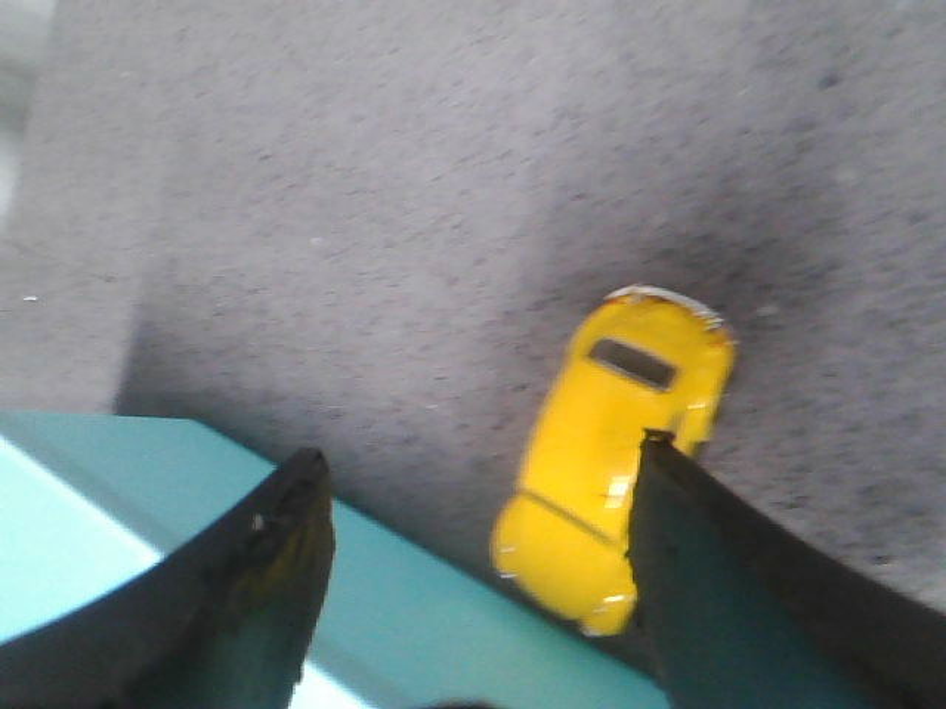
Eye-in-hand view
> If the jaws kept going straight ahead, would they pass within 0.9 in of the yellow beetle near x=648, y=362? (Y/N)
N
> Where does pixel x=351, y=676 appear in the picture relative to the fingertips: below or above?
below
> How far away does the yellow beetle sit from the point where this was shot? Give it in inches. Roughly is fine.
8
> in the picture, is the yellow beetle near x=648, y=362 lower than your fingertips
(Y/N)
N
